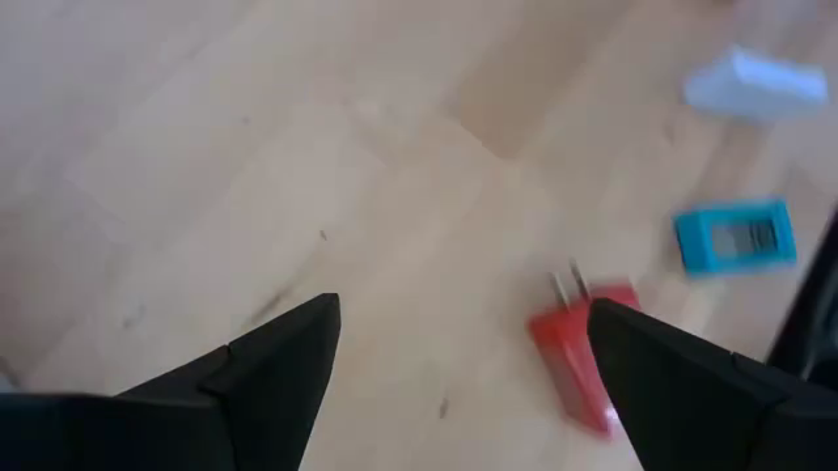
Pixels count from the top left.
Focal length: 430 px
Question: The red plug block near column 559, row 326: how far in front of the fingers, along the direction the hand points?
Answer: 2.5in

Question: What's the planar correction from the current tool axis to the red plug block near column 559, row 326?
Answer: Right by 1.9in, down by 1.7in

